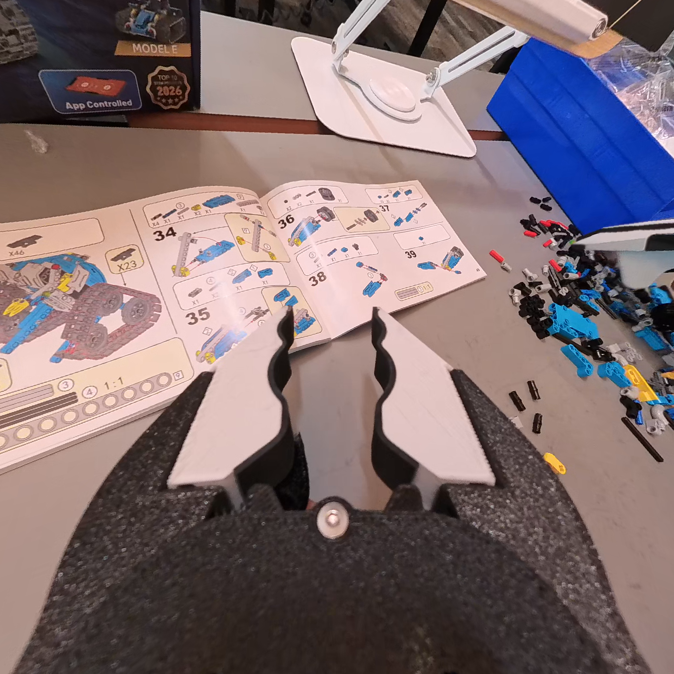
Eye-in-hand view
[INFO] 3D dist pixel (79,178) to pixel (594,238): 46.6 cm
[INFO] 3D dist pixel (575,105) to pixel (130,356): 53.9 cm
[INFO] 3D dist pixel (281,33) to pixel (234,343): 39.6 cm
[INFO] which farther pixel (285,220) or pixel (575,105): pixel (575,105)
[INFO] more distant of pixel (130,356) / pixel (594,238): pixel (594,238)
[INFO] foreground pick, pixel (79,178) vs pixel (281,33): pixel (79,178)
